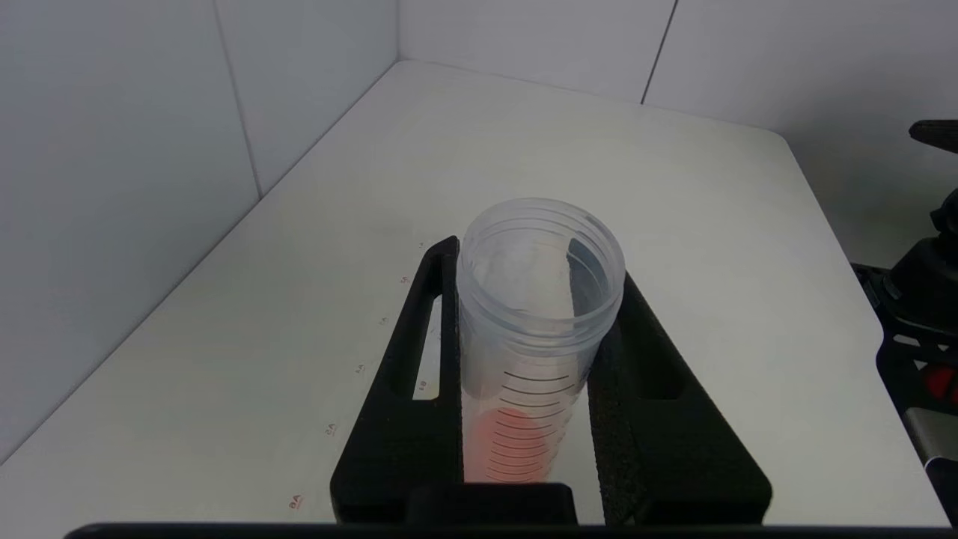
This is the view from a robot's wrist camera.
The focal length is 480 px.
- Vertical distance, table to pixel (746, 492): 247 mm
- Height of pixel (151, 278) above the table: 26 mm
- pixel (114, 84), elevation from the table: 162 mm
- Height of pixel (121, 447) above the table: 0 mm
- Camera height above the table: 309 mm
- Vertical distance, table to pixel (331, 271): 0 mm
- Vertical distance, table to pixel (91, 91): 164 mm
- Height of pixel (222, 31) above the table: 160 mm
